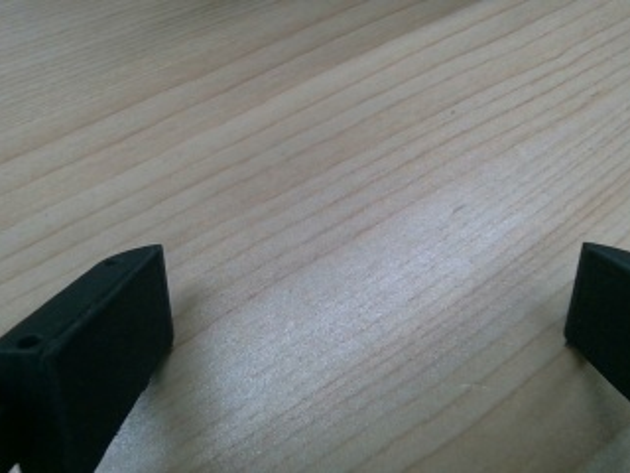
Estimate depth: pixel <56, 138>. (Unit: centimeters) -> ~12.0 cm
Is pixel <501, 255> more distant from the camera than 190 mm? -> no
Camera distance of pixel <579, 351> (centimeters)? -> ~9.0 cm
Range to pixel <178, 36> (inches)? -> ~5.5 in
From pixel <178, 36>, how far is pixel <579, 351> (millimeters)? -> ~144 mm
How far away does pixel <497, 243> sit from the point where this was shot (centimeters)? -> ~10.3 cm
